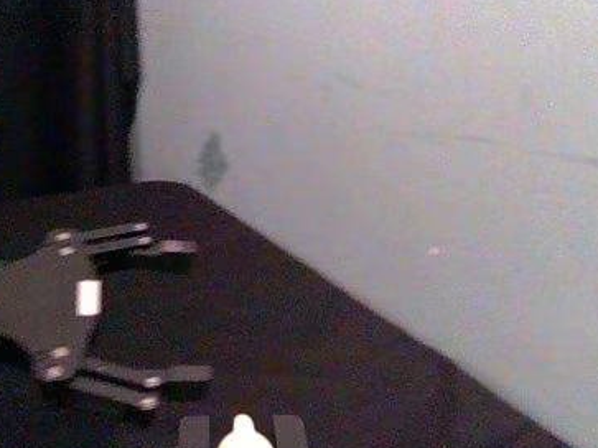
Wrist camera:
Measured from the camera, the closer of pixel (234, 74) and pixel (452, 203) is pixel (452, 203).
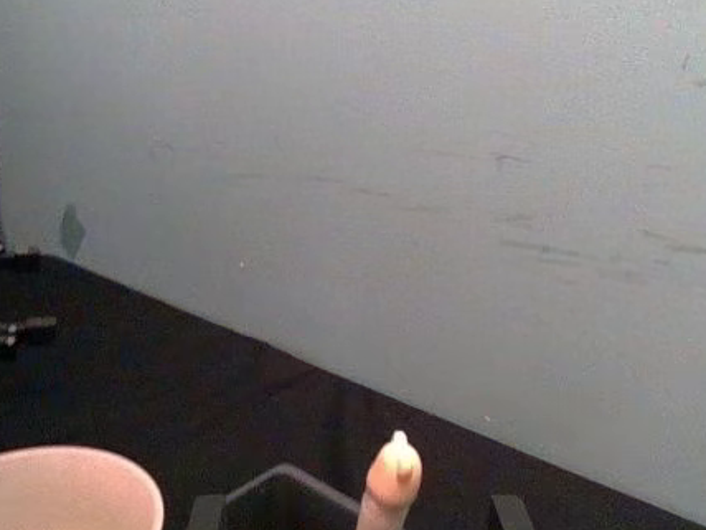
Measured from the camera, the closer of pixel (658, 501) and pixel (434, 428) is pixel (658, 501).
